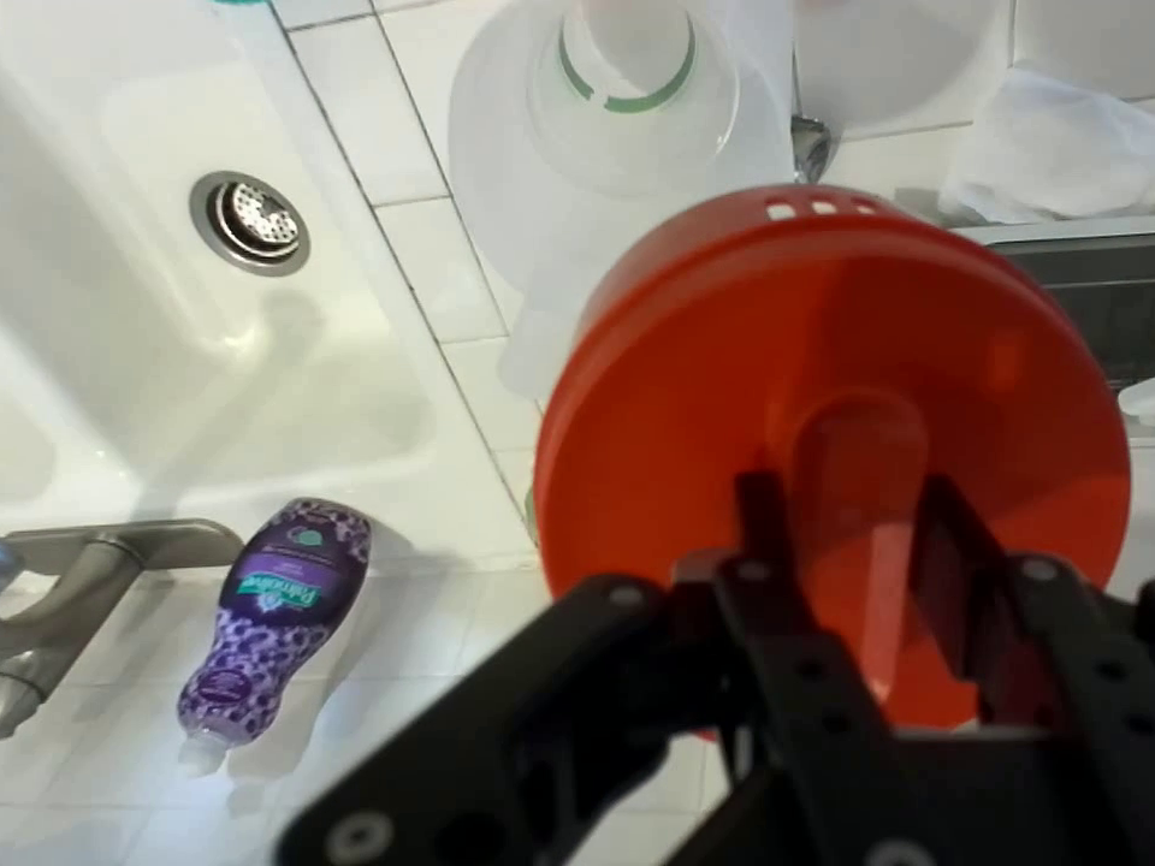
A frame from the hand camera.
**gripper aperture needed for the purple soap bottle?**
85 millimeters

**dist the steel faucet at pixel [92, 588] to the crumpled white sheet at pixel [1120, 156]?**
902 millimeters

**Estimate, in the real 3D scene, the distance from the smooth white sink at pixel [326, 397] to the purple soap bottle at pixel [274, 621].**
251 millimeters

